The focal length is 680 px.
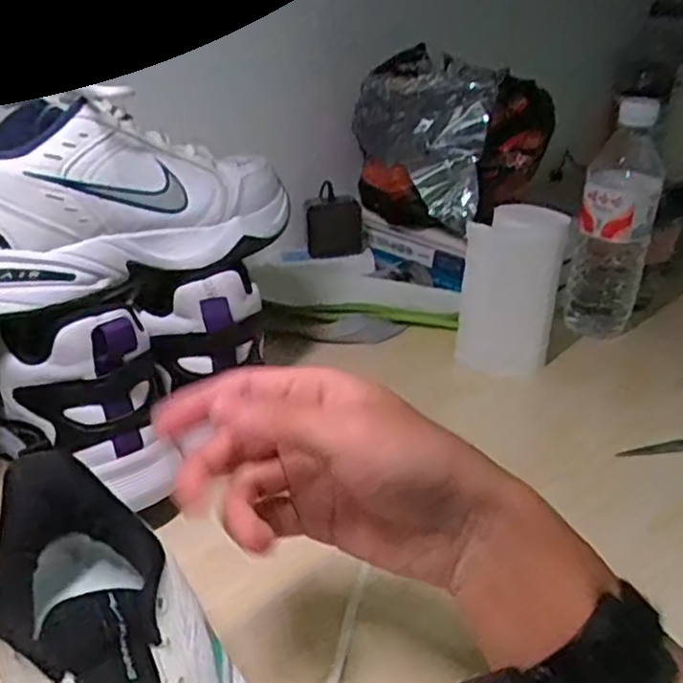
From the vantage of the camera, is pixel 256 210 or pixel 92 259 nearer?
pixel 92 259

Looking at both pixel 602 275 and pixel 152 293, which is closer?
pixel 152 293

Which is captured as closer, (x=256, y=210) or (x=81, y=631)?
(x=81, y=631)

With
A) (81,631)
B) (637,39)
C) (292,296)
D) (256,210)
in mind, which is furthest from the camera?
(637,39)

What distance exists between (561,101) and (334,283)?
882 millimetres

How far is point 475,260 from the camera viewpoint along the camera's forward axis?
60.4cm

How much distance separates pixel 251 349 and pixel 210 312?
56 mm

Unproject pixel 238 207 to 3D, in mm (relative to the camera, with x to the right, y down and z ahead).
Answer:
(-73, -96, 485)

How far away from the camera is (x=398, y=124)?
84.9cm

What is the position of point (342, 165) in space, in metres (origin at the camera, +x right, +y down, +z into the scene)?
(0.002, -0.239, 0.925)

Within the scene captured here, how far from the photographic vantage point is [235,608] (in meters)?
0.40

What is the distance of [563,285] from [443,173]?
7.32 inches

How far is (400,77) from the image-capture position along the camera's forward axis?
76.4cm

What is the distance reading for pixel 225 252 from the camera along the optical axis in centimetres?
46.5

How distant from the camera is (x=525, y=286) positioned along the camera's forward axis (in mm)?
601

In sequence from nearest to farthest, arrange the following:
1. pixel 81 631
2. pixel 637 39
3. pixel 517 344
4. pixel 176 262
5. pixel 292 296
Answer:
pixel 81 631
pixel 176 262
pixel 517 344
pixel 292 296
pixel 637 39

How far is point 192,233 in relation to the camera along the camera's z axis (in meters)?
0.45

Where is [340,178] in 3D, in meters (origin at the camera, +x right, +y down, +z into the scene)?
(-0.002, -0.220, 0.921)

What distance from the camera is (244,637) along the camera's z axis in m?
0.38

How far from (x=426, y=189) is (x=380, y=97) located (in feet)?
0.39

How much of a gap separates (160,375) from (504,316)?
1.007 feet

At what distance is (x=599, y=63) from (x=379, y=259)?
77.2 centimetres

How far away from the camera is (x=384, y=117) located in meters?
0.80
